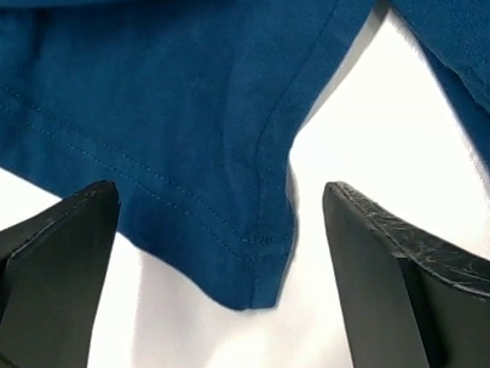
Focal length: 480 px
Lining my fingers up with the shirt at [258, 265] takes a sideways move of 0.5 inches to the right.
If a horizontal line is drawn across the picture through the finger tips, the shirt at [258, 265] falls below it.
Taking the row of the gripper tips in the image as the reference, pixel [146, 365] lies below it.
